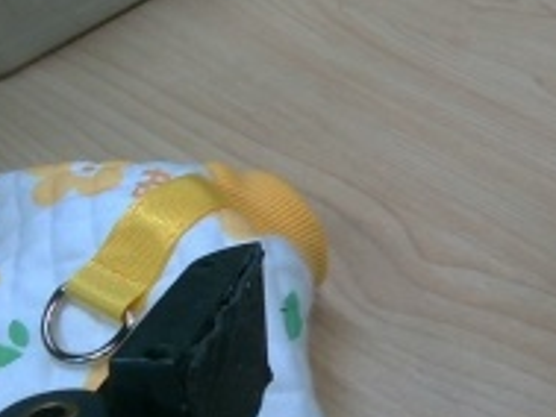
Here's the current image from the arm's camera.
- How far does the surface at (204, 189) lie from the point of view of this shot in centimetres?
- roughly 17 centimeters
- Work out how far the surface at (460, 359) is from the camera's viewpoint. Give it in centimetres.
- roughly 19 centimeters
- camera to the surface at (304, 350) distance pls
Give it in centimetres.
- roughly 15 centimeters
